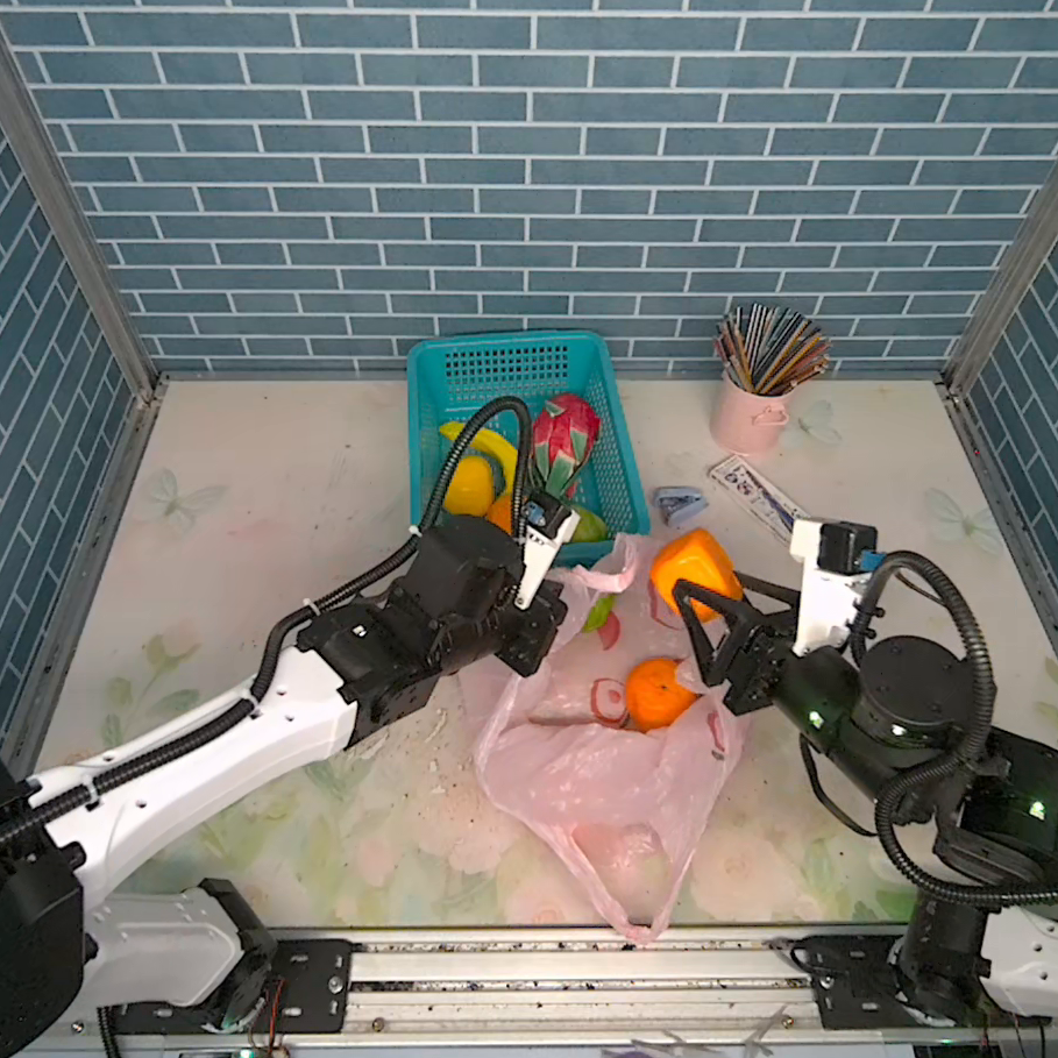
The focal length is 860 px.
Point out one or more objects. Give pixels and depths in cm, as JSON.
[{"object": "pink metal pencil bucket", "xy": [746, 421], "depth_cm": 109.1}]
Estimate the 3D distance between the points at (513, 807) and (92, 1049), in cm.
40.5
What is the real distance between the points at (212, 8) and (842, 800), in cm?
91.6
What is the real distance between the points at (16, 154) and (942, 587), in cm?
102.4
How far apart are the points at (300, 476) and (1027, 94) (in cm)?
96.7
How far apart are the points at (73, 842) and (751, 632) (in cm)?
41.1
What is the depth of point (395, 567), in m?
0.61
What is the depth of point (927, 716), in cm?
46.8
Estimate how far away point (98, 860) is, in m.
0.42
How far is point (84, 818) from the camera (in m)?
0.43
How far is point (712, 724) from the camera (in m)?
0.79
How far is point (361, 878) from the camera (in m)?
0.81
